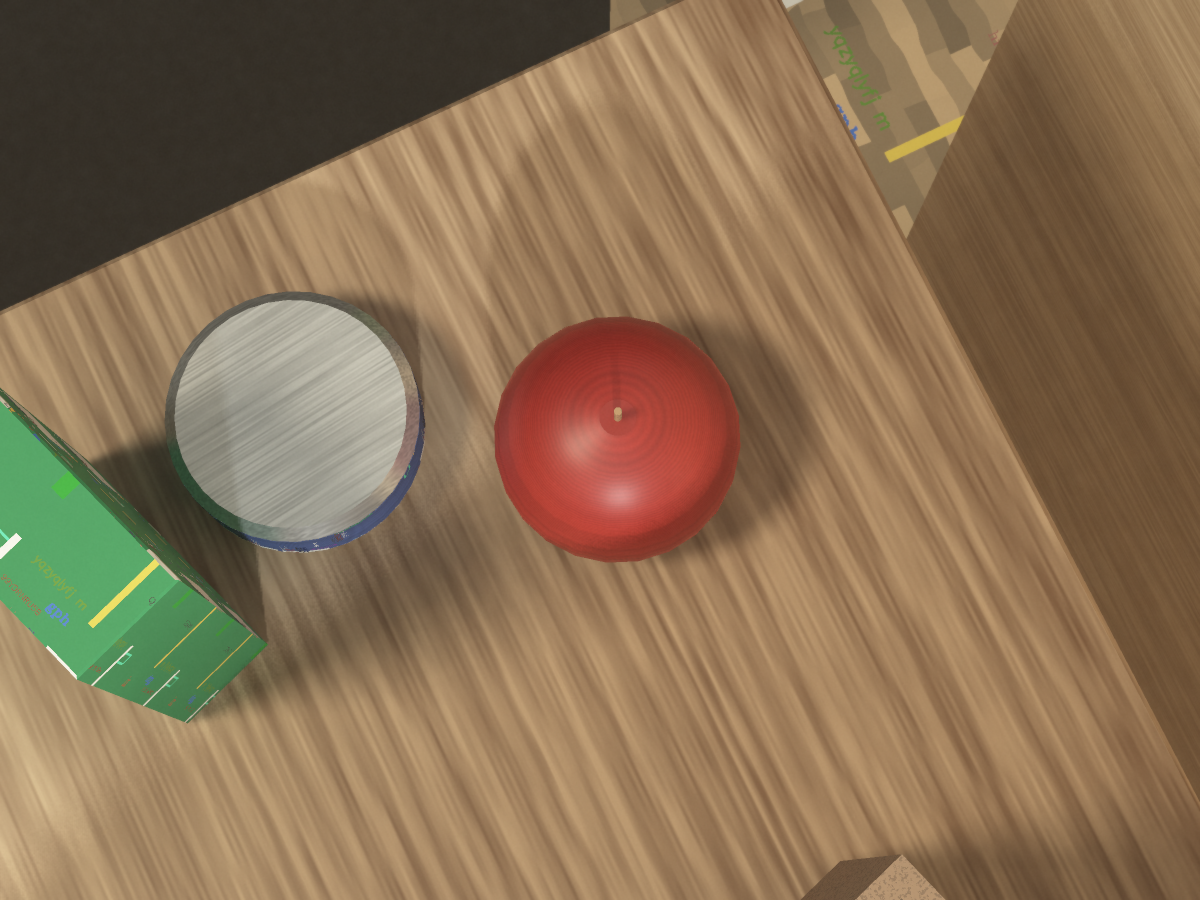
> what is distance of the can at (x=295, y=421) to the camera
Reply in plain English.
In camera coordinates, the can at (x=295, y=421) has a depth of 0.802 m.
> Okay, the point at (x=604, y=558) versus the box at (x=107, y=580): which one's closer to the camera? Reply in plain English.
Comparing how far the point at (x=604, y=558) and the box at (x=107, y=580) are from the camera, the nearer is the box at (x=107, y=580).
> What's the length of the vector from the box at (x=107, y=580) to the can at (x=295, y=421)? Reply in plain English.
In the real scene, the box at (x=107, y=580) and the can at (x=295, y=421) are separated by 0.162 m, point to point.
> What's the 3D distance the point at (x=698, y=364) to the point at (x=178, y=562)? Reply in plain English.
As the crow flies, the point at (x=698, y=364) to the point at (x=178, y=562) is 0.176 m.
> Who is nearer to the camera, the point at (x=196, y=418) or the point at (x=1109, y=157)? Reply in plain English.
Of the point at (x=196, y=418) and the point at (x=1109, y=157), nearest the camera position is the point at (x=196, y=418).
